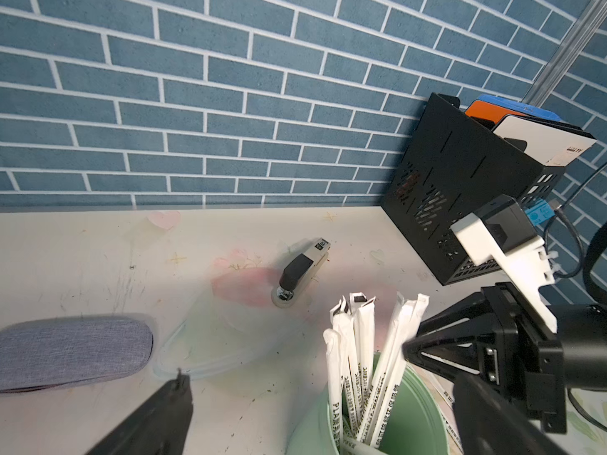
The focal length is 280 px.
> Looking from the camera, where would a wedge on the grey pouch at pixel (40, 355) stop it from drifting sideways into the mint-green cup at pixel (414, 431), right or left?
right
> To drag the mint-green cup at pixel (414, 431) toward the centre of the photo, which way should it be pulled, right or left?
left
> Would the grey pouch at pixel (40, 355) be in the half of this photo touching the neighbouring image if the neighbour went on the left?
yes
